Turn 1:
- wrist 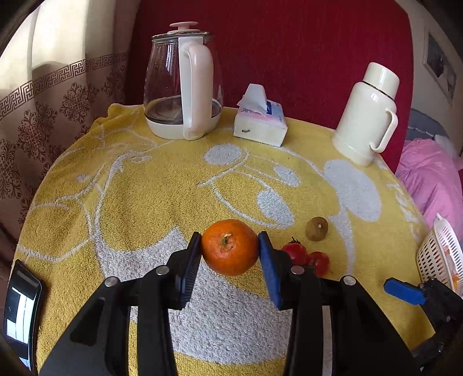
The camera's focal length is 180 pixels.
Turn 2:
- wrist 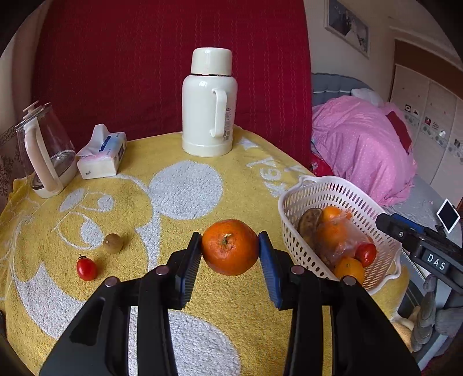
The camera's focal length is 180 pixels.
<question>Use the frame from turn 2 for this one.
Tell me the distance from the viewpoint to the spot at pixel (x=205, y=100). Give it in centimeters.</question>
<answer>roughly 31.4cm</answer>
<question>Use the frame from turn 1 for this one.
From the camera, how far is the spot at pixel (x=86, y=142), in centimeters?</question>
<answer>roughly 22.5cm</answer>
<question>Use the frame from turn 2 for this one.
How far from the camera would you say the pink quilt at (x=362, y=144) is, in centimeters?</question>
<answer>roughly 83.0cm</answer>
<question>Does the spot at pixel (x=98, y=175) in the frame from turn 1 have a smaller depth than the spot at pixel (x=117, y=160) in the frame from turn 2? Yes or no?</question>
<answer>yes</answer>
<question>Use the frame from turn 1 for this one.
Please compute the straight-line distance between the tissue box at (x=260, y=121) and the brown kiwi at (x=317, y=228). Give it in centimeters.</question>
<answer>roughly 19.9cm</answer>
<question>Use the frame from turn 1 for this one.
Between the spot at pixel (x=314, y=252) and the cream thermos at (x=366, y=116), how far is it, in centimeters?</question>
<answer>roughly 32.1cm</answer>
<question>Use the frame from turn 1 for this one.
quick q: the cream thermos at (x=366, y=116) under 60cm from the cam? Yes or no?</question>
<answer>yes</answer>
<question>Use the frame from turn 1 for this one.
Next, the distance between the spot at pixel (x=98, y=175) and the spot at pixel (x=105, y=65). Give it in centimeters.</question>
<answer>roughly 61.7cm</answer>
